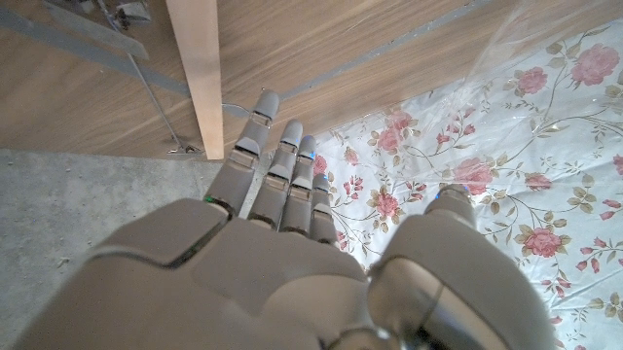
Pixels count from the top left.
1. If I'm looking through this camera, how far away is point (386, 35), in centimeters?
25.1 centimeters
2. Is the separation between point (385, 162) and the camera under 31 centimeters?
No
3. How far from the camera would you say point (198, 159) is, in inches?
20.3 inches
